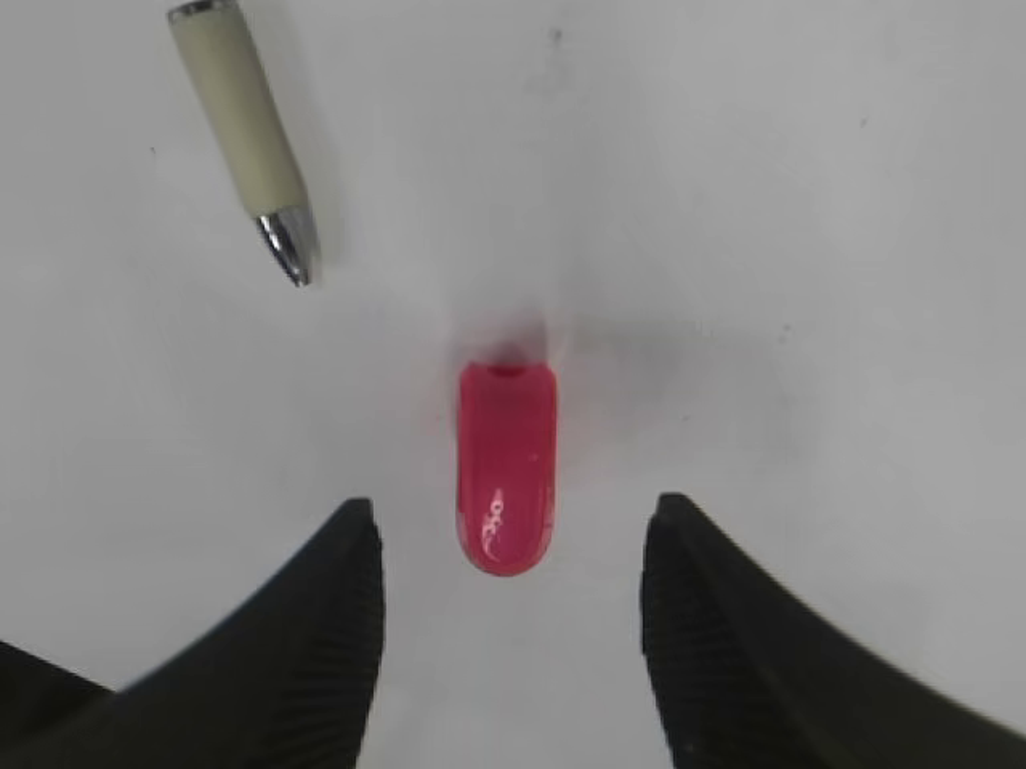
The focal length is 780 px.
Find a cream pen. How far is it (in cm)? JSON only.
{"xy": [244, 128], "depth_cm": 15.1}
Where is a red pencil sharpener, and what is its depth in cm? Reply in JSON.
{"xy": [508, 463], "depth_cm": 14.9}
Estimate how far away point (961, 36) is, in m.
0.158
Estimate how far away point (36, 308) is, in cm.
17.2
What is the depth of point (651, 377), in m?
0.180
